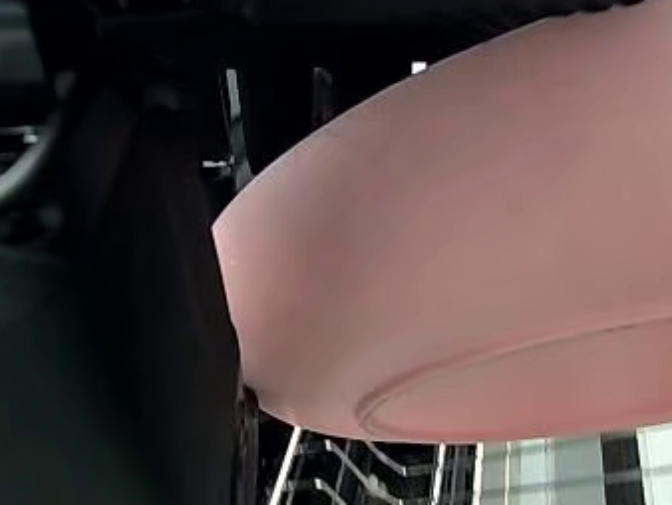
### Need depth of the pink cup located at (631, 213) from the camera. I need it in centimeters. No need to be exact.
7 centimeters

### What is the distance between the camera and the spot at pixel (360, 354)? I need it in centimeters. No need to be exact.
9 centimeters

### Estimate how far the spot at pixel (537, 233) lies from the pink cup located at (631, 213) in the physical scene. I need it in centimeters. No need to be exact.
1 centimeter

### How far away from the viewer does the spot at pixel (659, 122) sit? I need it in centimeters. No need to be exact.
7 centimeters

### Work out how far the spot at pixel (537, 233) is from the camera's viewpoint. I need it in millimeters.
73 millimeters

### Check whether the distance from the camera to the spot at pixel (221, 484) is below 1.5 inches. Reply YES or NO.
NO

